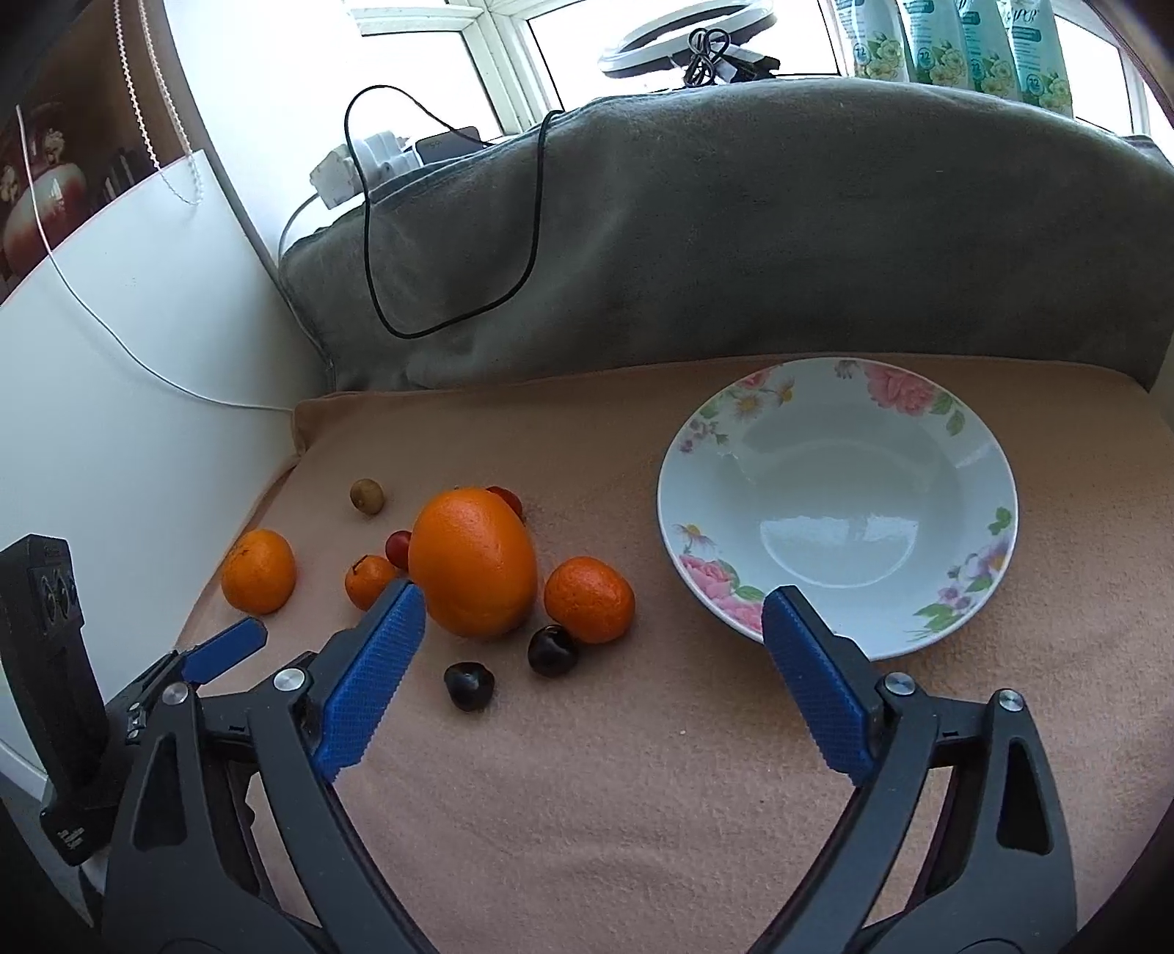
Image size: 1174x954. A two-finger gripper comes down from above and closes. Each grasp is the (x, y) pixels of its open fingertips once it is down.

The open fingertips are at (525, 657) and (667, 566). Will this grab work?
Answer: No

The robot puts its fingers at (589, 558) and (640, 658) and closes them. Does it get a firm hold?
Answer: Yes

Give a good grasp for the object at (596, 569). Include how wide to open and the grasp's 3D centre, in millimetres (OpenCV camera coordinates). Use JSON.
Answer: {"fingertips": [[575, 552], [624, 686]], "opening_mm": 80, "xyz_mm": [3, 70, 203]}

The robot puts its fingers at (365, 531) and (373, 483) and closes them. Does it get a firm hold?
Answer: Yes

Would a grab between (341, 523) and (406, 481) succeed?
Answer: Yes

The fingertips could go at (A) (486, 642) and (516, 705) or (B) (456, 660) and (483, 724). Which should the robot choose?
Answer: B

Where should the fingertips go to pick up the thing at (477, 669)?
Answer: [[449, 726], [499, 652]]

